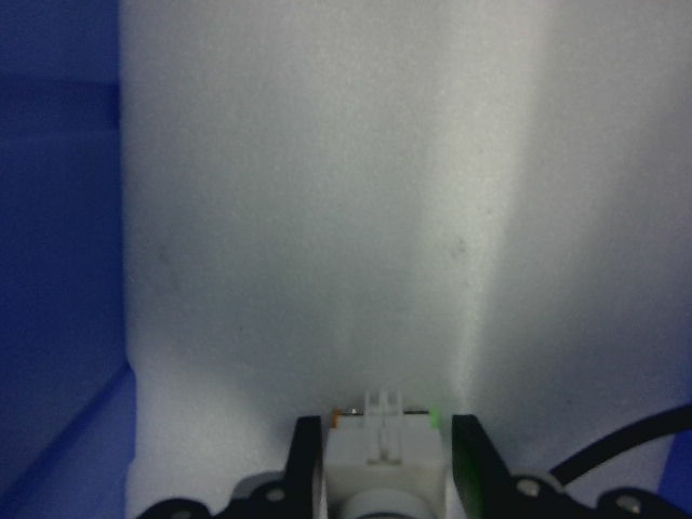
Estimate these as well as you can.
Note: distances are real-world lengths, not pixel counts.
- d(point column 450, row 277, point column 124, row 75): 119 millimeters
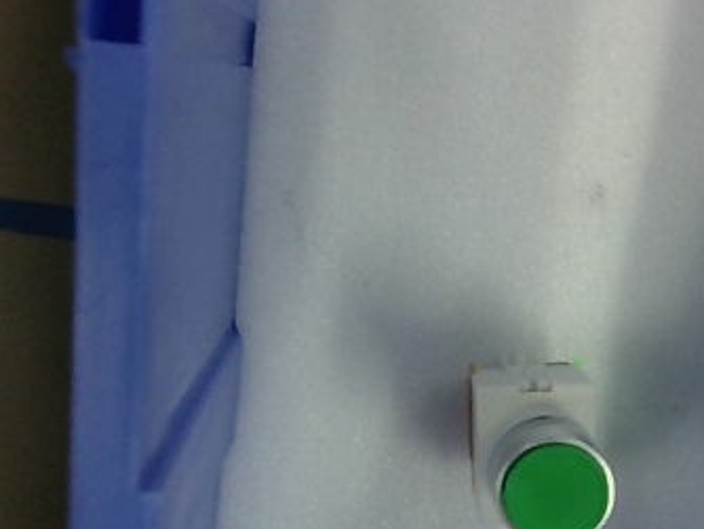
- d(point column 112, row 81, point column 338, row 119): 120 millimeters
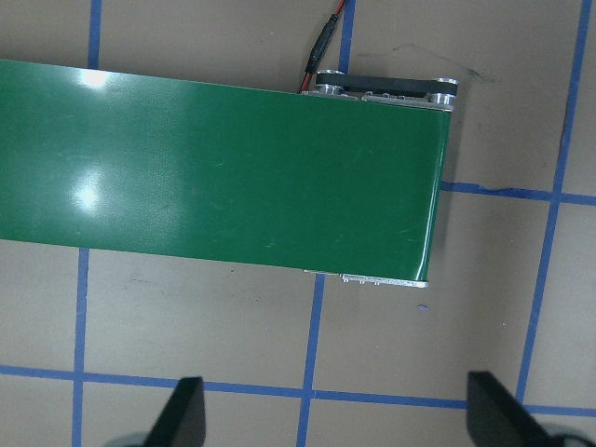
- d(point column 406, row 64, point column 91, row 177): 309 millimeters
